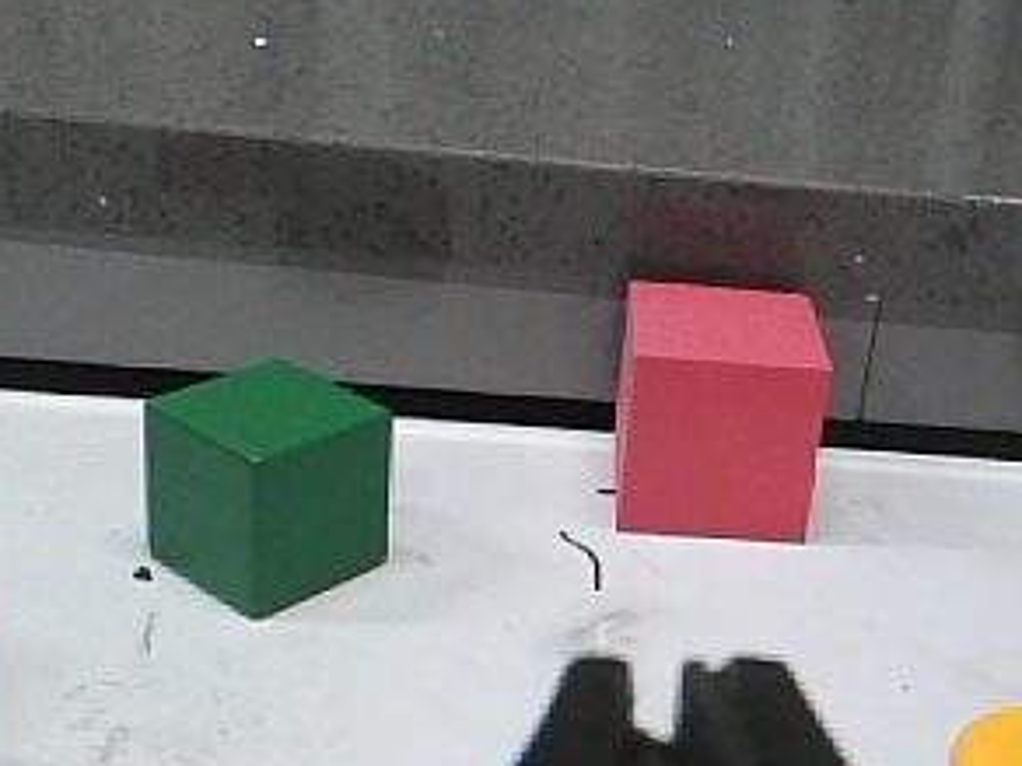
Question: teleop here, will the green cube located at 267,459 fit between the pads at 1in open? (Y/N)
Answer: N

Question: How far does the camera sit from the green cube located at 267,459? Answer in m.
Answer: Its depth is about 0.442m.

